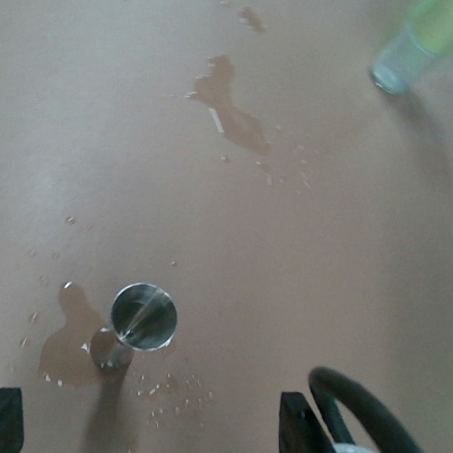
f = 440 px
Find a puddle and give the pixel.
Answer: (x=68, y=343)
